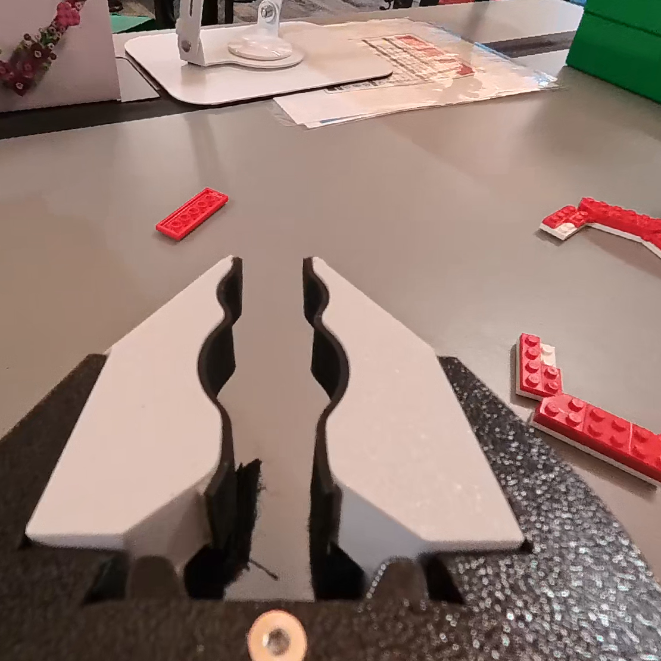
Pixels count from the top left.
How far does the grey table near [10, 326] lie from the point of view of this shot?
19.6 cm.
Tell me how far into the scene the white stand near [245, 48] sits, measured from the camera.
43.0 cm.
How far away does the loose red plate near [192, 212] sit from the point where this was shot?
26.4 cm.
Estimate depth: the spot at [580, 346].
24.9 cm.
